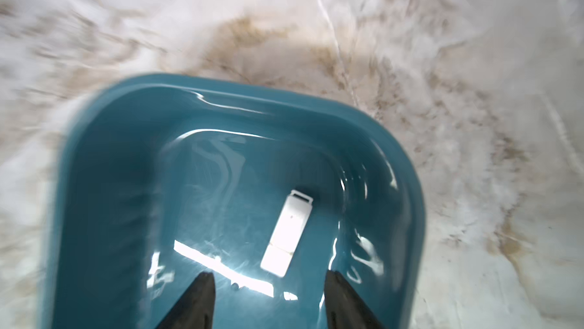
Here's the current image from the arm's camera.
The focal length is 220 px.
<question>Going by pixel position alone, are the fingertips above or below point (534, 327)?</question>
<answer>The fingertips appear above point (534, 327) in the picture.</answer>
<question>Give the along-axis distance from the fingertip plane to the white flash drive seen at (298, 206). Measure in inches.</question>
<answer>Estimated 2 in.</answer>
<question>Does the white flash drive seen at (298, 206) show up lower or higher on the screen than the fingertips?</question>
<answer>In the 2D image, the white flash drive seen at (298, 206) appears higher than the fingertips.</answer>
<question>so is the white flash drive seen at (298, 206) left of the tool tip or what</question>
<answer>no</answer>
